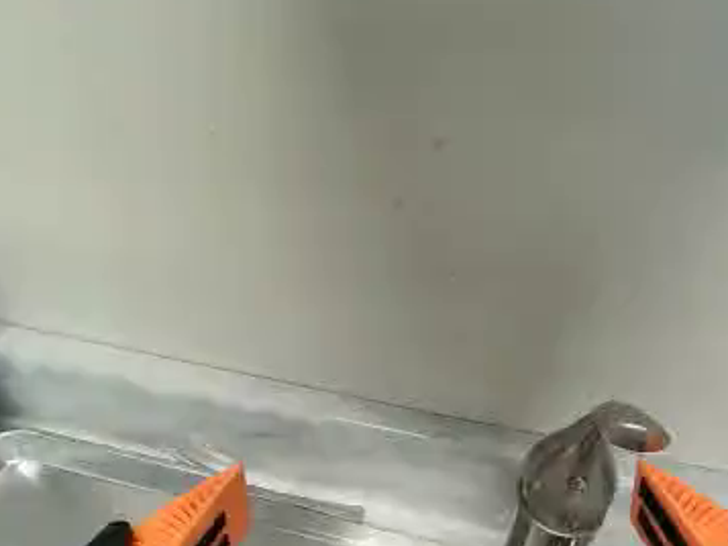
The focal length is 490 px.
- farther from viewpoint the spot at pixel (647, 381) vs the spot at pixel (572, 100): the spot at pixel (647, 381)
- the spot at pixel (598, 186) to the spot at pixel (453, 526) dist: 29.1 centimeters
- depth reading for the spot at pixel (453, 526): 37.6 centimeters
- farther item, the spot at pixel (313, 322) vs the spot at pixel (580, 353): the spot at pixel (313, 322)
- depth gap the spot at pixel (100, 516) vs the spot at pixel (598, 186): 15.0 centimeters
